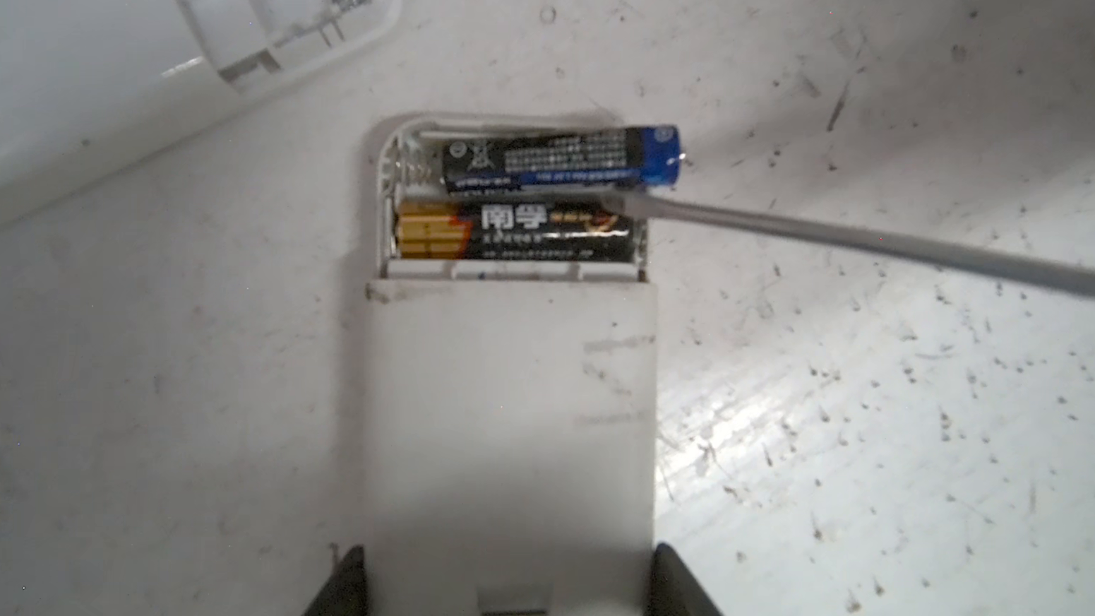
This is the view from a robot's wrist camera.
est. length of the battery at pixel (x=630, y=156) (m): 0.043
